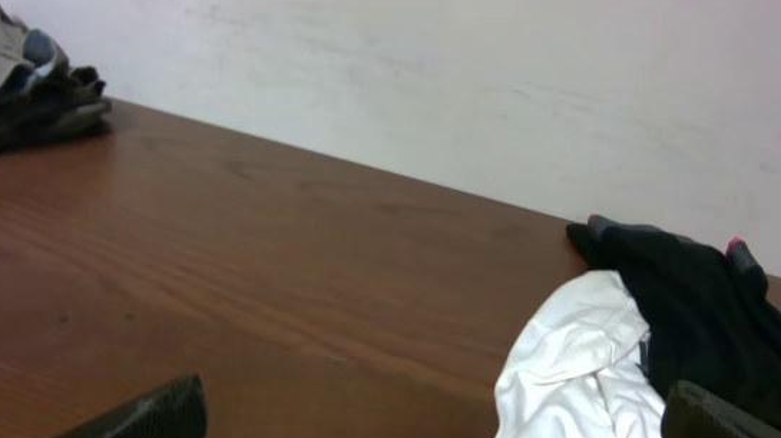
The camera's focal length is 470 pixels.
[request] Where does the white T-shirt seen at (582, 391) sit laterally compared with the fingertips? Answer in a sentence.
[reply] The arm's lateral step to align the jaws with the white T-shirt seen at (582, 391) is 3.9 in right.
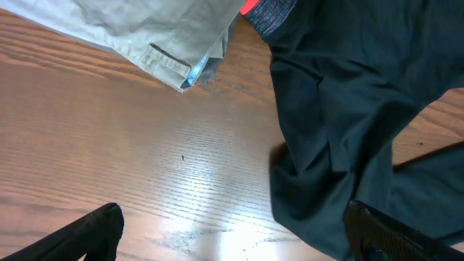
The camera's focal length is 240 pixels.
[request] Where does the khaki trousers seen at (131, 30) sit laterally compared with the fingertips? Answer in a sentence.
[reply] The arm's lateral step to align the jaws with the khaki trousers seen at (131, 30) is 4.0 in left.
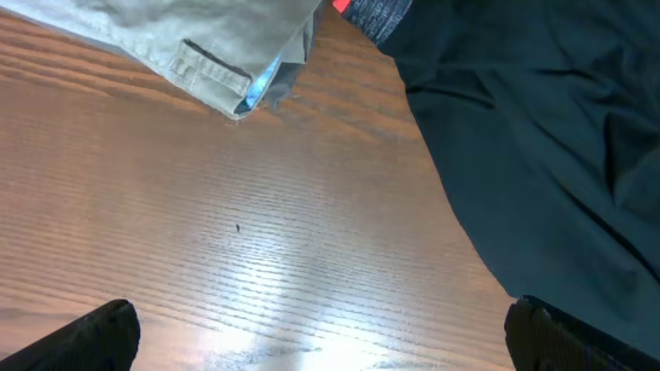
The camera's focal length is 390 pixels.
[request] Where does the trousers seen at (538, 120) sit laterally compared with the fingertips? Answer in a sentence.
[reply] The arm's lateral step to align the jaws with the trousers seen at (538, 120) is 6.5 in right.
